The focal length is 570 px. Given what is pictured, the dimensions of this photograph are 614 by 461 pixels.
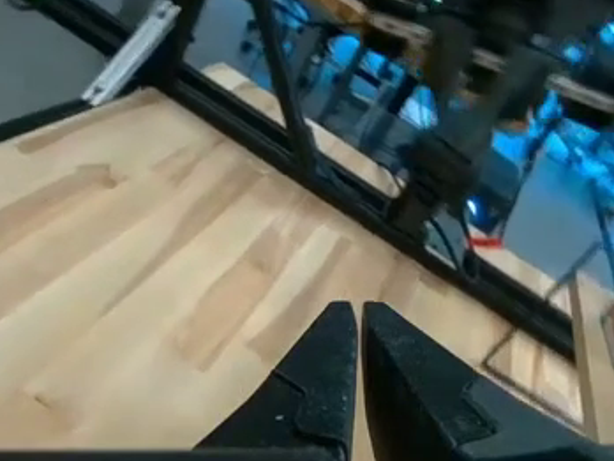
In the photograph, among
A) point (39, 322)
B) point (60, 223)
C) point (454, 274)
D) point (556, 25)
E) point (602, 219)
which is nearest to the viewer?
point (556, 25)

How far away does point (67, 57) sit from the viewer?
702 millimetres

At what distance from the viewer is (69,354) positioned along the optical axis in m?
0.394

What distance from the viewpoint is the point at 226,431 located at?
61 millimetres

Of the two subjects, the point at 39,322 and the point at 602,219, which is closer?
the point at 39,322

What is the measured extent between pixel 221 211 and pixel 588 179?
435.8 centimetres

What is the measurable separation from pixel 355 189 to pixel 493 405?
686 mm

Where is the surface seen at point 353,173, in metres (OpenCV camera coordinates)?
(0.064, -0.077, 0.782)

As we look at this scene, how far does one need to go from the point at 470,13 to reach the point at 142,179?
358 mm

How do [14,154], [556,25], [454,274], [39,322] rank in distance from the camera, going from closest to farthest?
[556,25] → [39,322] → [14,154] → [454,274]

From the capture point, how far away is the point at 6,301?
402 mm

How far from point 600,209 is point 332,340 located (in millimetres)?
4577

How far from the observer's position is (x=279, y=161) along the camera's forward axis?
729 millimetres

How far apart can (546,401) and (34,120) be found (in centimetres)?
61.1

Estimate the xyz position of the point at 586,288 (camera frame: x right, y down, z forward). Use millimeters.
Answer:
(255, 53, 517)

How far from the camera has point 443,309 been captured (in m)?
0.662

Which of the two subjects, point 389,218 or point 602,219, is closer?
point 389,218

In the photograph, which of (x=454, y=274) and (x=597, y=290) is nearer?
(x=597, y=290)

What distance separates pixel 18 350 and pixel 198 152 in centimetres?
34.8

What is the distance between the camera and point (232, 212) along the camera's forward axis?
61.4 centimetres

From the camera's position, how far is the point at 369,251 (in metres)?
0.684

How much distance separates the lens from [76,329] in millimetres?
412

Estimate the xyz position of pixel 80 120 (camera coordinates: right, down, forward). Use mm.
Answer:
(-240, -116, 610)
